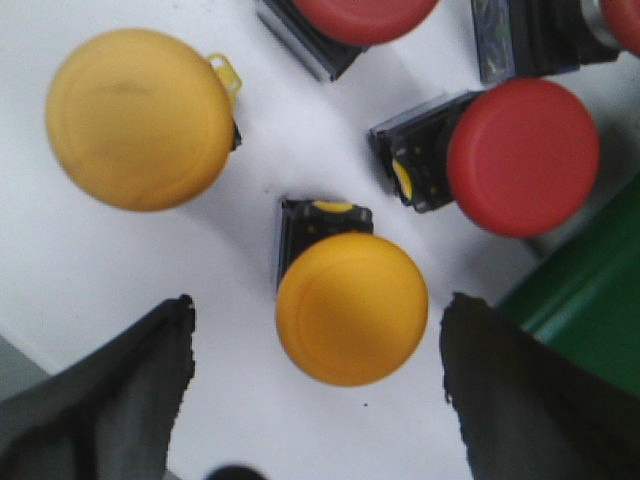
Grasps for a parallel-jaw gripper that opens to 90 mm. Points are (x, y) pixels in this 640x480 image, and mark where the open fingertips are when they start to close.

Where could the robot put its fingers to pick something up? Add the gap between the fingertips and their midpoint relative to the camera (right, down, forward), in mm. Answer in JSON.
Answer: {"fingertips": [[155, 235], [172, 3]], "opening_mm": 61, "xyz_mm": [-42, -25, 132]}

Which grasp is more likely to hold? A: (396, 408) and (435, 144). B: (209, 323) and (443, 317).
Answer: B

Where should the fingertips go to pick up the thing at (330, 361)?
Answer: [[335, 410], [354, 138]]

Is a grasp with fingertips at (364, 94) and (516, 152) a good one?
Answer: No

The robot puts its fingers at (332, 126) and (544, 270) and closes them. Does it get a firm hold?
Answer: Yes

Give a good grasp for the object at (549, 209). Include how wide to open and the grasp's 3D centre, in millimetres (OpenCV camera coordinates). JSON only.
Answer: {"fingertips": [[473, 258], [479, 41]], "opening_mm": 64, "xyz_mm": [47, -19, 148]}

